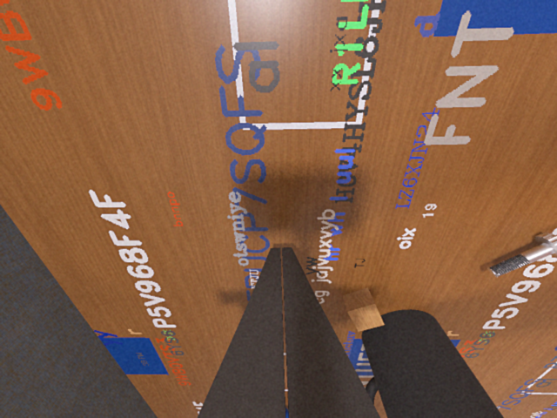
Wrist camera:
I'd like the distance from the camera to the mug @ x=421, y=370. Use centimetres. 15.2
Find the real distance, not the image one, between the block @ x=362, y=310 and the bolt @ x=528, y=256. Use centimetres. 12.0
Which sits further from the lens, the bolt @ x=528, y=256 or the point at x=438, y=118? bolt @ x=528, y=256
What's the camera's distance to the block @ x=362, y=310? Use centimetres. 17.0
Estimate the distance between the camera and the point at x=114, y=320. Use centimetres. 20.8
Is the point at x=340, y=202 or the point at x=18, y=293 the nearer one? point at x=340, y=202
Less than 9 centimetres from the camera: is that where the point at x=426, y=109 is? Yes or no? No
